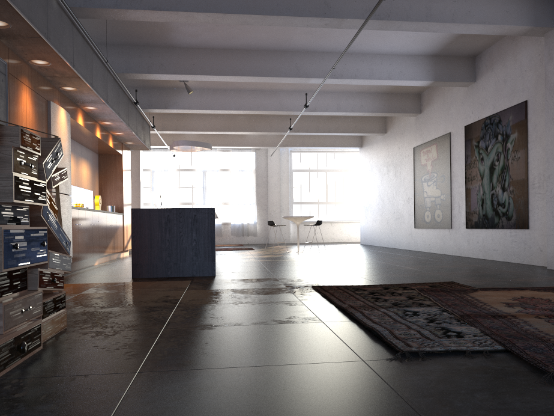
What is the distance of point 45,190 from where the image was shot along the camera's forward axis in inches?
130

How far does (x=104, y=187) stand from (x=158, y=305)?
28.5ft

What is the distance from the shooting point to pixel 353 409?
6.37 feet

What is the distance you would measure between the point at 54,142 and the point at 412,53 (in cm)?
822

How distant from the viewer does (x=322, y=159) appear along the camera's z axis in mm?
21971

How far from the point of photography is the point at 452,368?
2.45 m

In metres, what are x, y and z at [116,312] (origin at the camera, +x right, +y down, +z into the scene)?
(-1.30, 0.85, 4.35)

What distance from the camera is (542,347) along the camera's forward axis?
2.68 metres

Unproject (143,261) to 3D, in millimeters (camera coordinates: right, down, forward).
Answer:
(-1846, 745, 7405)

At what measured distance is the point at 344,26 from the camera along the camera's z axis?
24.6 ft

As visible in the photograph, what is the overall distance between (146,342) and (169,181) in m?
18.3

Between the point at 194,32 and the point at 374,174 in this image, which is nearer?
the point at 194,32

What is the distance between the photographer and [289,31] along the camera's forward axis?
9.10m

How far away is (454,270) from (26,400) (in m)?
6.67

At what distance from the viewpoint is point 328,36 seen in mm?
9325

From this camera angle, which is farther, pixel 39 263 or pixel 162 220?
pixel 162 220

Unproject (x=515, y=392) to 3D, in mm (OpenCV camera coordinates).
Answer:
(963, 743, 2083)

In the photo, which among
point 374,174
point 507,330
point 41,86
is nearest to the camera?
point 507,330

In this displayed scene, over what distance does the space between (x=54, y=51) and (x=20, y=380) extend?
479 cm

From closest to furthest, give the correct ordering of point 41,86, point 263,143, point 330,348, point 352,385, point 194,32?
point 352,385, point 330,348, point 41,86, point 194,32, point 263,143

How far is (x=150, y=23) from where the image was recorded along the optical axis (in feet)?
28.8

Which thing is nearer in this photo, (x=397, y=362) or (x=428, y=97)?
(x=397, y=362)

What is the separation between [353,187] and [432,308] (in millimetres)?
18162
